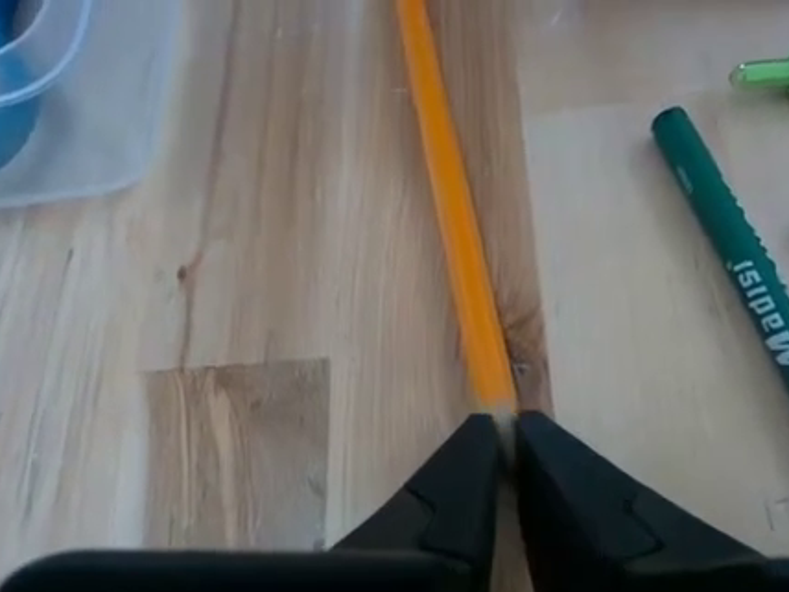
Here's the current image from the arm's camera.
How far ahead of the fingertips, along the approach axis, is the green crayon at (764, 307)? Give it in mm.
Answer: 10mm
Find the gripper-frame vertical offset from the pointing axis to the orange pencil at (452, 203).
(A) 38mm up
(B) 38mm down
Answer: A
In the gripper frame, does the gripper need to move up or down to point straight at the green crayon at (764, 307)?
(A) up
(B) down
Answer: A
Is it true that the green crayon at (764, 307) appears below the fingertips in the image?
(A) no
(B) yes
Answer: A
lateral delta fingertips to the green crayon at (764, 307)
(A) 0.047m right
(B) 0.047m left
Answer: A
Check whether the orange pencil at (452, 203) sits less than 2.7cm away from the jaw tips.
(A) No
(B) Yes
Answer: A
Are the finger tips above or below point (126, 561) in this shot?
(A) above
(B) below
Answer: A
